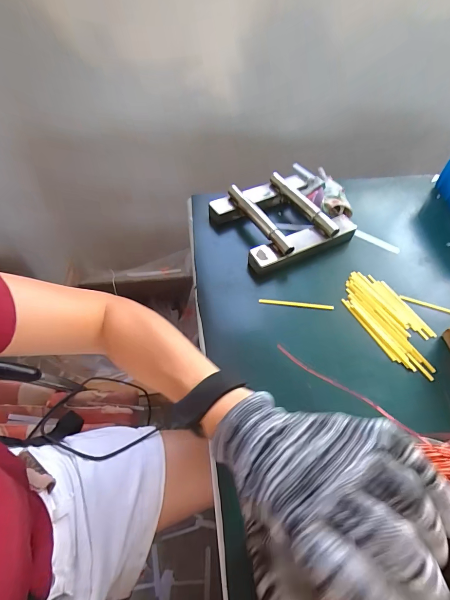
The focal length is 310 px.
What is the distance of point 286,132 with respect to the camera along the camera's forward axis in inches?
48.15

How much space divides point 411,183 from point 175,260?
0.64m

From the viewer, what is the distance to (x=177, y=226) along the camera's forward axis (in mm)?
1217

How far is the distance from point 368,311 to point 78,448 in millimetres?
484

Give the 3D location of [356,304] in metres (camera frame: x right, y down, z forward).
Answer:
(0.195, 0.006, 0.462)

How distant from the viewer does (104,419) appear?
1.899ft

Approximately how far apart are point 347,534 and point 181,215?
116.0 centimetres

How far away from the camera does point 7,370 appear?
1.682 ft

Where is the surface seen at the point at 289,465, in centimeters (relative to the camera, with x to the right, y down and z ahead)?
(3.4, 8.9, 16.8)

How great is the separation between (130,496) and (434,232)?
28.26 inches

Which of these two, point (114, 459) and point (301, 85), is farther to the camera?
point (301, 85)

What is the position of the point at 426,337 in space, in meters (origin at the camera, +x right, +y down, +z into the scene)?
(0.280, 0.052, 0.433)

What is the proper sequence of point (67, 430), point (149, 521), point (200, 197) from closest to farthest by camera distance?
point (149, 521)
point (67, 430)
point (200, 197)

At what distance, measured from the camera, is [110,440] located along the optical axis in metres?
0.51

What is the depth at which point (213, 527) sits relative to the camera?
872 mm

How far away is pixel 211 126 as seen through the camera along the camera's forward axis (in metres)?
1.00

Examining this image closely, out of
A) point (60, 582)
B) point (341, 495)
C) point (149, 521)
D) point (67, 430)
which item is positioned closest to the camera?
point (341, 495)

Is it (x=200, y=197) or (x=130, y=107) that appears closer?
(x=200, y=197)

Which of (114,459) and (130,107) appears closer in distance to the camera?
(114,459)

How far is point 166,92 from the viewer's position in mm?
889

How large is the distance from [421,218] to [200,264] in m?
0.47

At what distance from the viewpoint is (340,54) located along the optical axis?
3.007 feet

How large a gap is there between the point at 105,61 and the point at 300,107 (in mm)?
690
